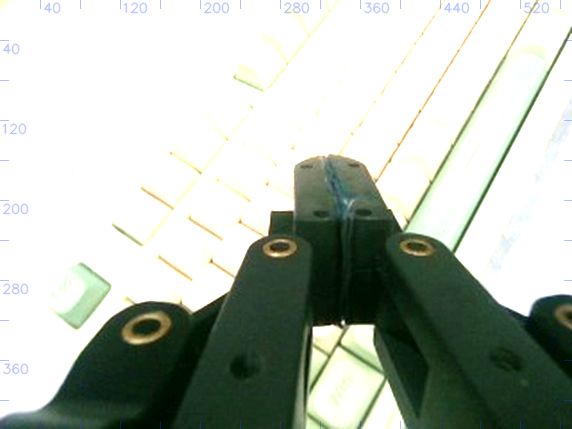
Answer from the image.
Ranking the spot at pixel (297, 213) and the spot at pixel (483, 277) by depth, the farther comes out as the spot at pixel (483, 277).
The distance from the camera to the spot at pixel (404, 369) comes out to 2.9 in.
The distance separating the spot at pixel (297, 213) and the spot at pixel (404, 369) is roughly 1.6 in.
